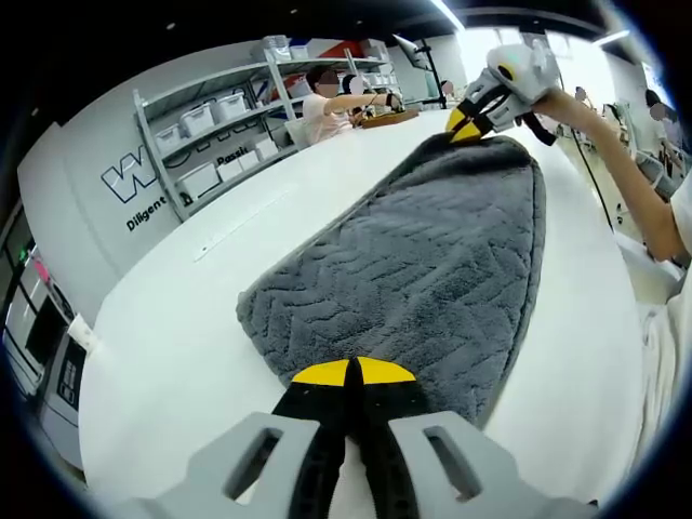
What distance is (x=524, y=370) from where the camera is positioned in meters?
0.086

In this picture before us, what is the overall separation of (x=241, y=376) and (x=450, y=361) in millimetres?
141

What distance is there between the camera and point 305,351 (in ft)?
0.419

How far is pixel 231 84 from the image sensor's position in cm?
188.4

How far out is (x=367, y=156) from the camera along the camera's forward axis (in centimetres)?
54.4

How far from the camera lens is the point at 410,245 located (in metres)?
0.171

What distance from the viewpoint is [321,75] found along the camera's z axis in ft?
3.882

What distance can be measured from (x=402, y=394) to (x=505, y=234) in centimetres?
13.9

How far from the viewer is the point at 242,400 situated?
0.122m

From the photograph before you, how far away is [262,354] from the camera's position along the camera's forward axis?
134 mm

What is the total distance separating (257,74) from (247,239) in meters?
2.919

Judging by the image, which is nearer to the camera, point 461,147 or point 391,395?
point 391,395

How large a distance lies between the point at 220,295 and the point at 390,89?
15.732 ft

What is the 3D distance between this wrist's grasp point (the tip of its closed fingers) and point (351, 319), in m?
0.019

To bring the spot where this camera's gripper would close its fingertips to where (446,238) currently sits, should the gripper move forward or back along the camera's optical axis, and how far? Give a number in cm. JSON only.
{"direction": "forward", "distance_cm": 4.1}

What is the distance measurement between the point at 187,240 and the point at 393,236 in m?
0.573

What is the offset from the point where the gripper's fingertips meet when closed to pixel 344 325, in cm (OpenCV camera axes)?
(-0.1, -1.0, 1.0)

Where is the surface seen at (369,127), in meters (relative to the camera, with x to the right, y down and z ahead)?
(0.114, -0.791, 1.204)

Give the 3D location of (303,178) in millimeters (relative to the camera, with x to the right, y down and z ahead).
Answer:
(-119, -203, 547)

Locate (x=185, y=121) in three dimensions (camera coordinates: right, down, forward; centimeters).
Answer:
(-144.4, -120.4, 132.9)

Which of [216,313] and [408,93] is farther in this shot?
[408,93]

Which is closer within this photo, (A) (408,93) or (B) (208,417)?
(B) (208,417)

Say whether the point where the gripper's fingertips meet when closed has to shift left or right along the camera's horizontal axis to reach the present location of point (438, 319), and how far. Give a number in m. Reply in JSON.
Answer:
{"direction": "right", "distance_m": 0.053}

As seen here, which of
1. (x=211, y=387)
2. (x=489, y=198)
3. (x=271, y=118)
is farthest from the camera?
(x=271, y=118)

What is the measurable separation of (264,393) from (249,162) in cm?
258.2

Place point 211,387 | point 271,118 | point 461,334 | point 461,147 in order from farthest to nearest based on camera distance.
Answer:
point 271,118, point 461,147, point 211,387, point 461,334

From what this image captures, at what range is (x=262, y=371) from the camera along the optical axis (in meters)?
0.139
